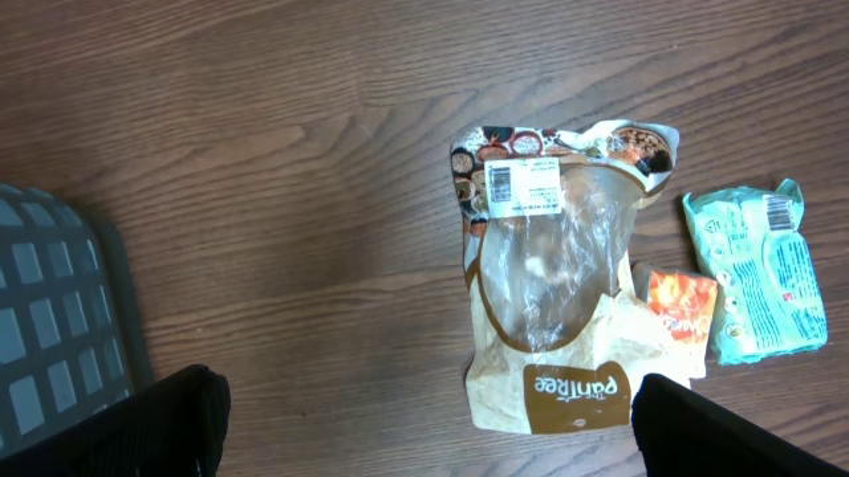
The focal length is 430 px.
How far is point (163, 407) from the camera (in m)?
0.076
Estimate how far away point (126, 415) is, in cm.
6.9
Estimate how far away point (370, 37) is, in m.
0.313
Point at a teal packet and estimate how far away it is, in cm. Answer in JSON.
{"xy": [744, 219], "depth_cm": 29.7}
